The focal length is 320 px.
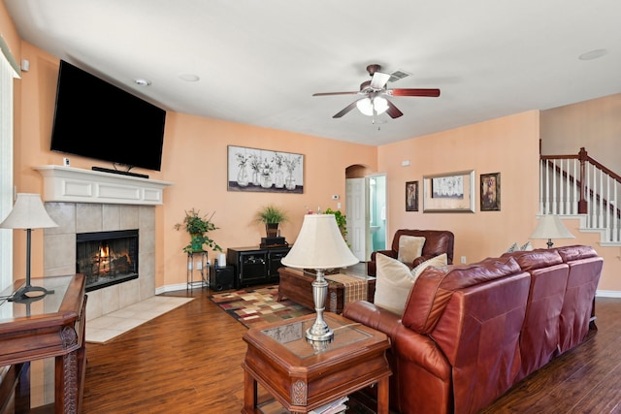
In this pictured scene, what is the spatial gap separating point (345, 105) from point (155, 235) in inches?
132

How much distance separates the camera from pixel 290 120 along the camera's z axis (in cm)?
539

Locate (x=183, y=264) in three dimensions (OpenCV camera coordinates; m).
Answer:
(-1.98, 0.90, 5.00)

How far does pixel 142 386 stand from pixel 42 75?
10.4ft

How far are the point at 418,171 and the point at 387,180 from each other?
83 centimetres

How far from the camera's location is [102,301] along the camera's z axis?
3.71 m

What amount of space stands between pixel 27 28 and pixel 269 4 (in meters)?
2.20

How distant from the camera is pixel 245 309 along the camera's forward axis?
12.9 feet

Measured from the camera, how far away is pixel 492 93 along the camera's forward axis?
4168mm

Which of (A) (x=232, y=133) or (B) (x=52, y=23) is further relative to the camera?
(A) (x=232, y=133)

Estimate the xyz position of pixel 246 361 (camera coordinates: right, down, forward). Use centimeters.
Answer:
(-35, 84, 174)

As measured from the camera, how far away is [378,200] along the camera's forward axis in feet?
28.7

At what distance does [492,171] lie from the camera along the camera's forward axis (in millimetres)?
5332

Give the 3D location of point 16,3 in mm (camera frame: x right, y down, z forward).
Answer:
(-2247, -1555, 2436)

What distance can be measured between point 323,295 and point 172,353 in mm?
1828

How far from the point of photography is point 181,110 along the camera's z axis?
15.8 feet

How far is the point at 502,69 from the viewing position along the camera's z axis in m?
3.46

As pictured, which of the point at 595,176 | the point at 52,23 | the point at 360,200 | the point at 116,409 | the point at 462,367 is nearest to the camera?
the point at 462,367

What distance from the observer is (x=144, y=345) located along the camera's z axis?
9.56 ft

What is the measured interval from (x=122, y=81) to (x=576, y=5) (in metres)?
4.47

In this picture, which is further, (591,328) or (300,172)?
(300,172)

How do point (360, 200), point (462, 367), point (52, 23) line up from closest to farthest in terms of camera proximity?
point (462, 367) → point (52, 23) → point (360, 200)

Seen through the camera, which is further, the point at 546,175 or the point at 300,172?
the point at 300,172
